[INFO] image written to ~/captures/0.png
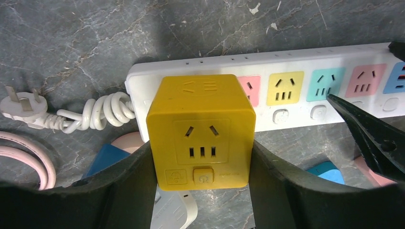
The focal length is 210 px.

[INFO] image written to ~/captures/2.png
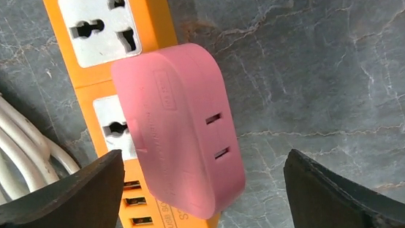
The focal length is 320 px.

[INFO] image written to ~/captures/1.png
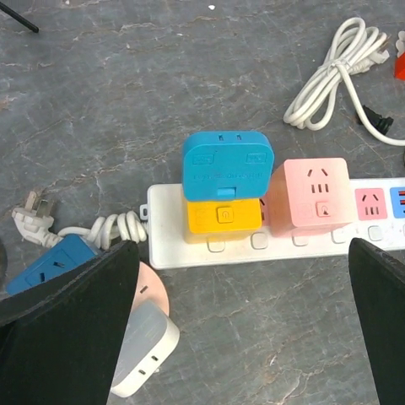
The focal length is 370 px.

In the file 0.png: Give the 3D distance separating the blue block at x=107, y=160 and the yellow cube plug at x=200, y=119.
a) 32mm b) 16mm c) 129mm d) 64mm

c)

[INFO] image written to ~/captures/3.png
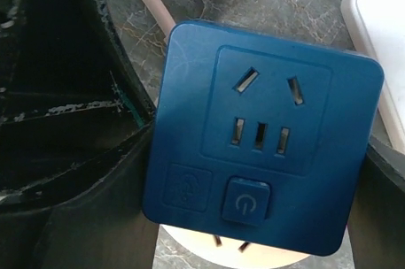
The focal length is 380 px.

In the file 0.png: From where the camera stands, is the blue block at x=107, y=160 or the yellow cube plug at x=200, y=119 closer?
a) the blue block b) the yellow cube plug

b)

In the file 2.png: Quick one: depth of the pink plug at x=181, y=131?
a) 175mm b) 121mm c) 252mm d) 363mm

b)

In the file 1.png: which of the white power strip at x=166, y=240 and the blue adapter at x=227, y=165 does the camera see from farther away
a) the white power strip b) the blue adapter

a)

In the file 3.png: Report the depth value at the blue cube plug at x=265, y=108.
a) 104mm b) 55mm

a)

